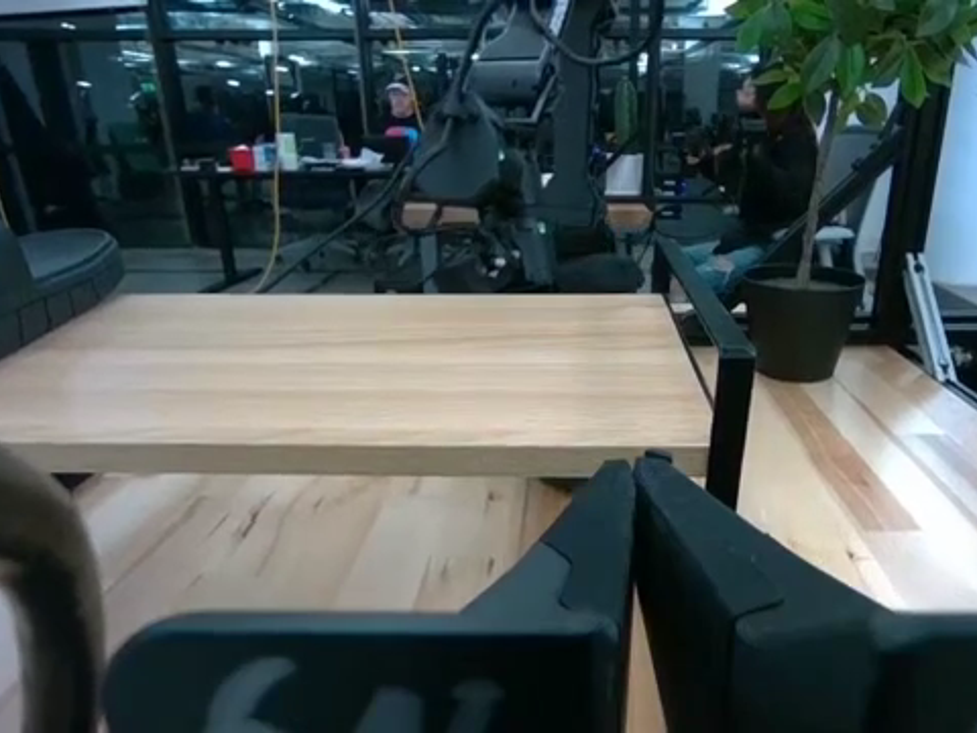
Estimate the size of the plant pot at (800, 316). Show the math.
Physical size ≈ 9.4 cm
Opposite edges: (749, 320), (848, 328)
Size in pixels = √((848 − 749)² + (328 − 320)²) = 99 px
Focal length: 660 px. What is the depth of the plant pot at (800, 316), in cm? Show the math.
Depth = focal length × physical size ÷ size in pixels = 660 × 9.4 ÷ 99 = 62.7 cm
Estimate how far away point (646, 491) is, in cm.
8.8
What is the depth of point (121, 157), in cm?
330.2
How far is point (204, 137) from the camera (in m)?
3.239
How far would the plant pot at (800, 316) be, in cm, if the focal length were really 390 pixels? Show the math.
Depth = focal length × physical size ÷ size in pixels = 390 × 9.4 ÷ 99 = 37.0 cm
